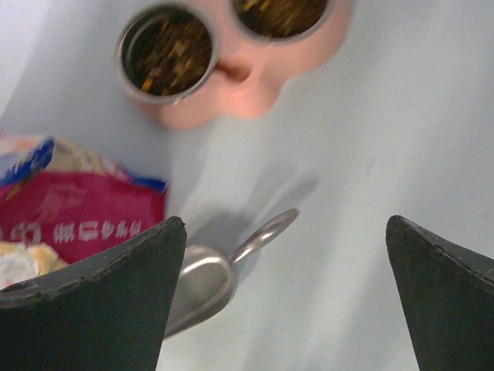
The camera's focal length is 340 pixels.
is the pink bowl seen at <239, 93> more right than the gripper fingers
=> no
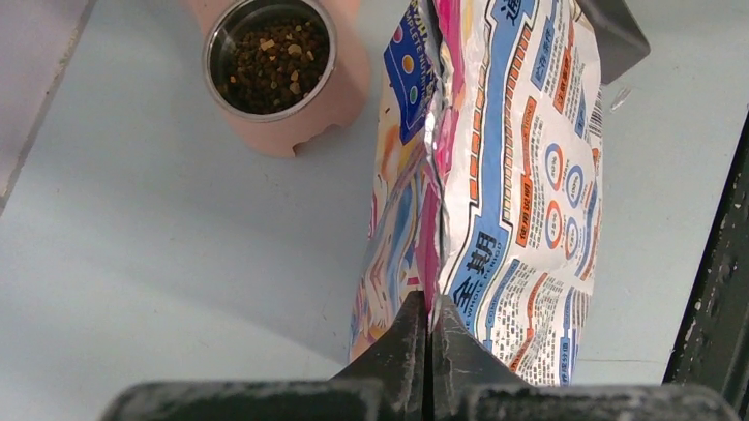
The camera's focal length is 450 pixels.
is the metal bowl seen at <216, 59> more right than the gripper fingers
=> no
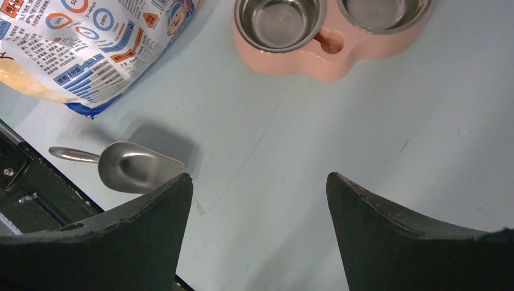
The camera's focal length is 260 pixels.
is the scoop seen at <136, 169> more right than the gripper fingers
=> no
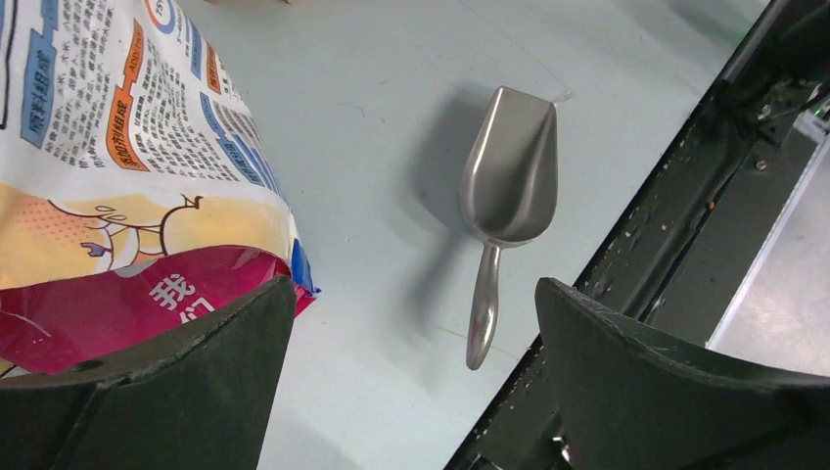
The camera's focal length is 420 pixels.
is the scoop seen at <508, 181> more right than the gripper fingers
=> yes
